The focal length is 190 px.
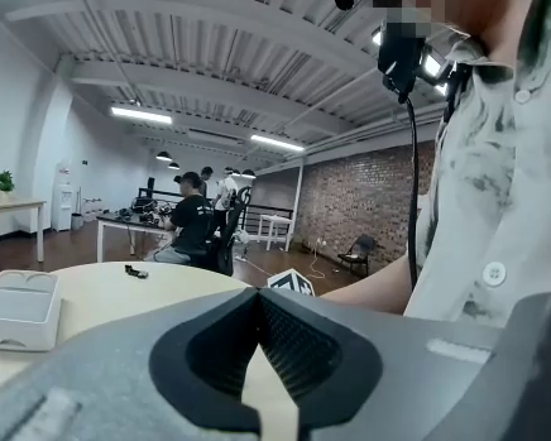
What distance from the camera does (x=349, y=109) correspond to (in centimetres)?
297.9

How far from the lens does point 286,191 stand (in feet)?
16.894

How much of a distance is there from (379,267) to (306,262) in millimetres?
1457

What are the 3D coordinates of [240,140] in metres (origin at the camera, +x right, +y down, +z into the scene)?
(-0.877, -2.055, 4.585)

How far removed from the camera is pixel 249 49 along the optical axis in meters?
1.782

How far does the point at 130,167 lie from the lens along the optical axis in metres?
4.387

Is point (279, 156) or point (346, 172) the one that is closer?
point (346, 172)

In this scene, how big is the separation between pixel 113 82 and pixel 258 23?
8.161ft

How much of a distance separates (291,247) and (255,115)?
335.6 centimetres

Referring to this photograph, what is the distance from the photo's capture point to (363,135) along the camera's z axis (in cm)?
319.4

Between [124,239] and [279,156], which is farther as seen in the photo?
[279,156]

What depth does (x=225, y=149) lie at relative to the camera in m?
4.610

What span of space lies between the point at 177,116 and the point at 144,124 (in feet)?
3.132

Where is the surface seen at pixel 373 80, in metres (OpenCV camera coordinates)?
(1.150, -1.530, 1.715)

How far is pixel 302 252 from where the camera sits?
4.740 m

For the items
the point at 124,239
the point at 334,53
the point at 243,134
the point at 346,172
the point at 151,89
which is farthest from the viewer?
the point at 243,134

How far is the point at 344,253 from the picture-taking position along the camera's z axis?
3.836 meters

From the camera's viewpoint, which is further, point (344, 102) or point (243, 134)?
point (243, 134)

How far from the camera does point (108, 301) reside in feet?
1.564

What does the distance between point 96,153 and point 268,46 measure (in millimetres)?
4319

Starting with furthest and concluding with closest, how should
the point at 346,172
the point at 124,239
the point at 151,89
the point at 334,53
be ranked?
the point at 346,172
the point at 124,239
the point at 151,89
the point at 334,53

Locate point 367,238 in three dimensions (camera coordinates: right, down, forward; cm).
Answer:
(161.1, 33.1, 326.8)

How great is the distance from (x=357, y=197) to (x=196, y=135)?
4012 mm
